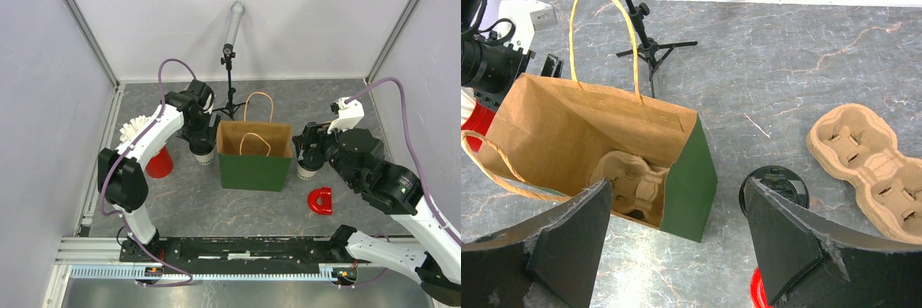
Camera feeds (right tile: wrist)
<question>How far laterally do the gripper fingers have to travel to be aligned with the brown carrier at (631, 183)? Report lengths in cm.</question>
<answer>Approximately 8.8 cm left.</answer>
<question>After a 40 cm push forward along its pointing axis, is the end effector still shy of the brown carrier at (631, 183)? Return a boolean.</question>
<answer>False</answer>
